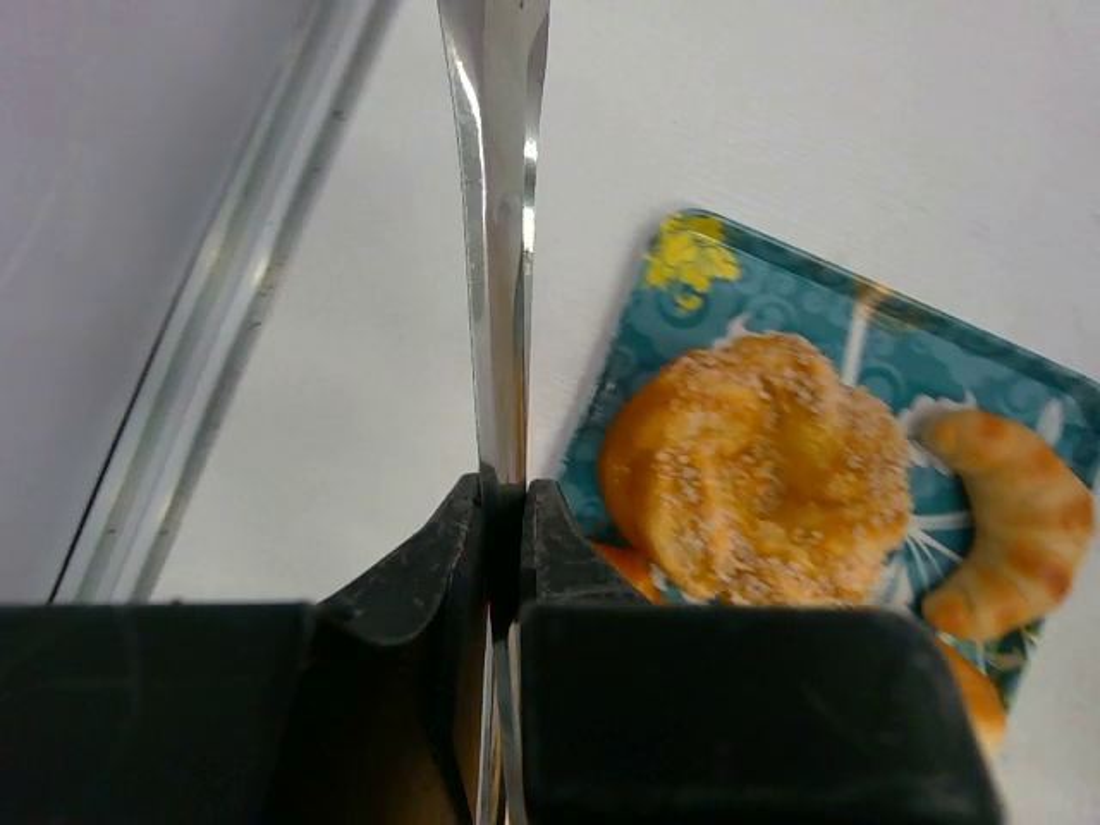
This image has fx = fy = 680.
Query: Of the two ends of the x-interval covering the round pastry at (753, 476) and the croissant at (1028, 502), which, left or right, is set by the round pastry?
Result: Left.
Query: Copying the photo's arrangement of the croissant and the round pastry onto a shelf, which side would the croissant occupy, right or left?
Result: Right.
